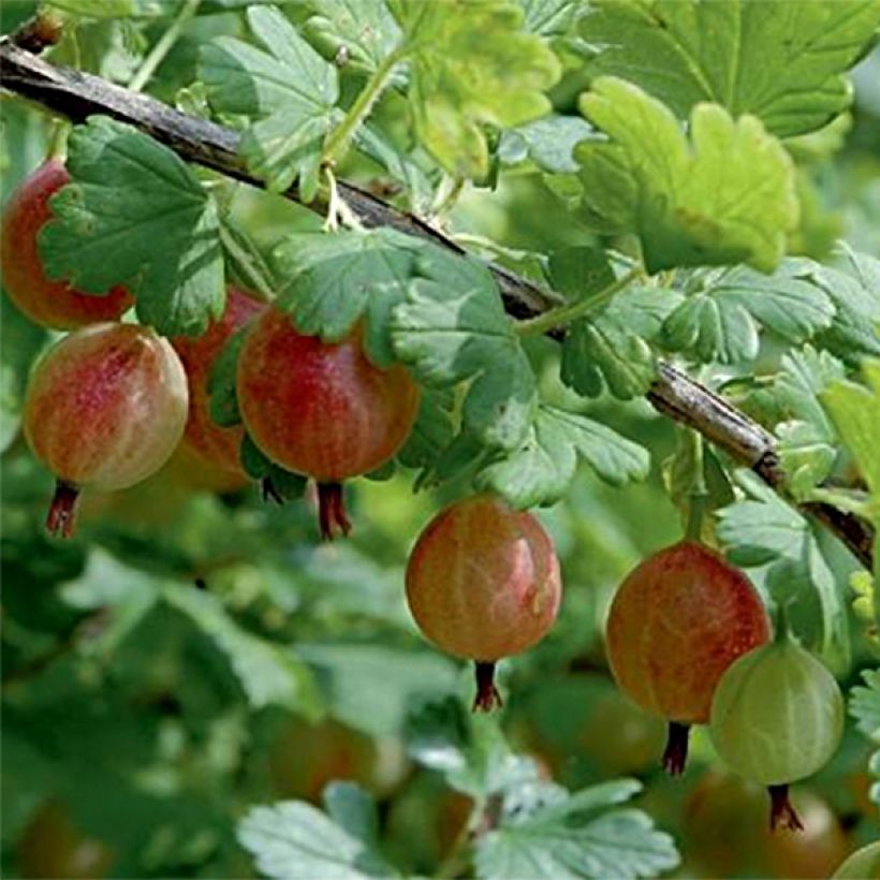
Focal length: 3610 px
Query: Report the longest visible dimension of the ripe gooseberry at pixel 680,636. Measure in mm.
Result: About 26 mm.
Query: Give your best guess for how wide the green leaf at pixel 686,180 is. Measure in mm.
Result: About 25 mm.
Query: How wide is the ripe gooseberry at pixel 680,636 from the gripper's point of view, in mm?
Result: About 18 mm.
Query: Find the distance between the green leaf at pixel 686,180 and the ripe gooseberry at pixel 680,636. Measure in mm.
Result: About 65 mm.
